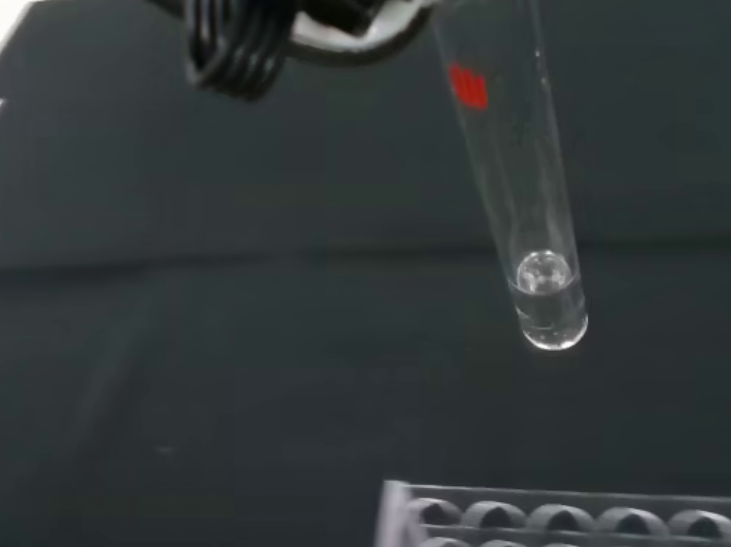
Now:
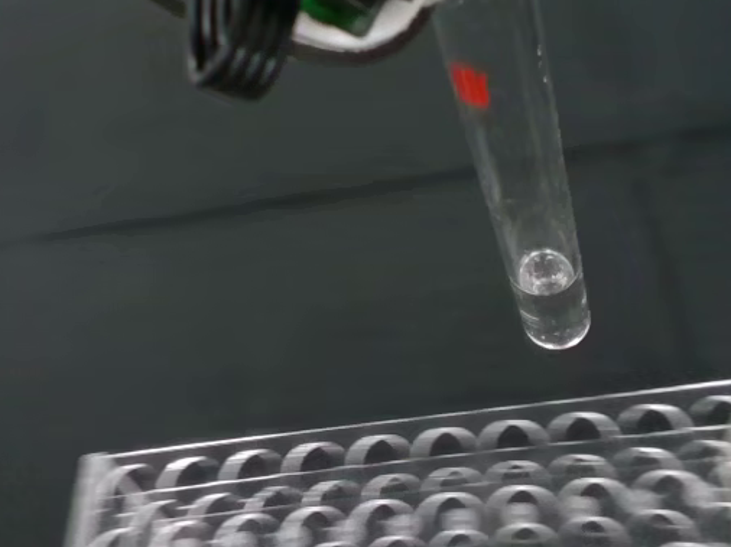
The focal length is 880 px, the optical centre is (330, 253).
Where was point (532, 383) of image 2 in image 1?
out of view
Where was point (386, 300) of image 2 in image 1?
[661, 360]
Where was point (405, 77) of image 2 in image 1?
[679, 126]
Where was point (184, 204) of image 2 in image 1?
[440, 235]
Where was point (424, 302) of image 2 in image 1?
[704, 367]
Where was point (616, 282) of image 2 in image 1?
out of view
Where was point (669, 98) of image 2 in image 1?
out of view
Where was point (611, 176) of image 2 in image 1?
out of view
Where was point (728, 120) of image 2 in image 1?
out of view
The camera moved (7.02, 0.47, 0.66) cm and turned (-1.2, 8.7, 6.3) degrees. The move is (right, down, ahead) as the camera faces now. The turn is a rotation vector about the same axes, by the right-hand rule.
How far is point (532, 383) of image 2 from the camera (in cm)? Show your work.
Same point in image 1: out of view, so can't triangulate
Depth ≈ 40.5 cm
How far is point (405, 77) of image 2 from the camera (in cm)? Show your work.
Same point in image 1: (679, 126)
Lens distortion: small
Without the rotation = (679, 126) rotated by (1.2, -8.7, -6.3) degrees = (517, 84)
Disparity in x = 517 − 405 = 112 px
Pixels from centre = 517 − 330 = 187 px
Depth = (focal length × move right − pixels from centre × move ahead) / disparity = (880 × 7.02 − 187 × 0.66) / 112 = (6177.6 − 123.42) / 112 = 6054.18 / 112 = 54.1 cm
